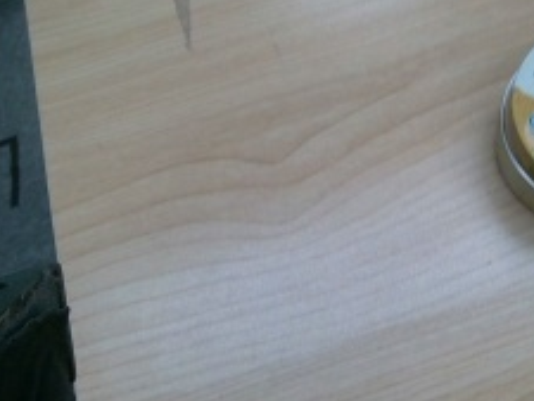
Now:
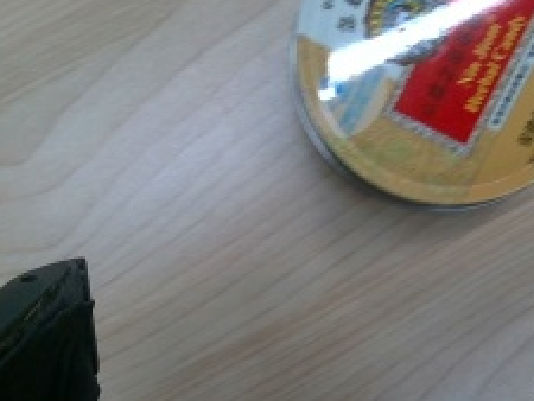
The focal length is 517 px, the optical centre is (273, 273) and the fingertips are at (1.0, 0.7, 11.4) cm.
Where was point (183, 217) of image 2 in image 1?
[390, 217]
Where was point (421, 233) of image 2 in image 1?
out of view
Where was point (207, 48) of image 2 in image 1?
[430, 108]
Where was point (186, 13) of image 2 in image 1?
[417, 86]
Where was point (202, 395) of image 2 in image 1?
[382, 358]
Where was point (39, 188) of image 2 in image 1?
[283, 181]
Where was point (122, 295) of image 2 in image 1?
[328, 267]
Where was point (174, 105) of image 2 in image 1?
[398, 141]
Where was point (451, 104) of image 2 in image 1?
out of view
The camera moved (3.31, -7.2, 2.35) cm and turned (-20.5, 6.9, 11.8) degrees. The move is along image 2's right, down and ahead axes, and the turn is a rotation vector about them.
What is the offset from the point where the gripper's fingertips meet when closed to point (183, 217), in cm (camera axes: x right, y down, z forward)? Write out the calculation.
Match in image 1: (390, 217)
Lens distortion: small
Without the rotation = (390, 217) rotated by (20.5, -6.9, -11.8) degrees = (300, -2)
Shift in y = -2 - 217 = -219 px
Pixels from centre = -2 - 273 = -275 px
Depth = (focal length * move down - pixels from centre * move ahead) / shift = (517 * (-7.2) - (-275) * 2.35) / (-219) = (-3722.4 - (-646.25)) / (-219) = -3076.15 / (-219) = 14.0 cm
Right of the camera = (x - centre x) * depth / focal length = (183 - 273) * 14.0 / 517 = -2.4 cm
Down from the camera = (y - centre y) * depth / focal length = (217 - 273) * 14.0 / 517 = -1.5 cm
From the fingertips = (right, down, depth) - fingertips = (-2.4, -1.5, 14.0) - (1.0, 0.7, 11.4) = (-3.4, -2.2, 2.6) cm
Would the fingertips close on that exact spot? no
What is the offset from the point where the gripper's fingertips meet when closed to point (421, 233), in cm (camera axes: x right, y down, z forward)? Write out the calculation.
Match in image 1: out of view, so can't triangulate
Estimated depth ≈ 13.5 cm
Right of the camera = (x - centre x) * depth / focal length = (421 - 273) * 13.5 / 517 = 3.9 cm
Down from the camera = (y - centre y) * depth / focal length = (233 - 273) * 13.5 / 517 = -1.0 cm
From the fingertips = (right, down, depth) - fingertips = (3.9, -1.0, 13.5) - (1.0, 0.7, 11.4) = (2.9, -1.7, 2.1) cm
Would the fingertips close on that exact spot? no
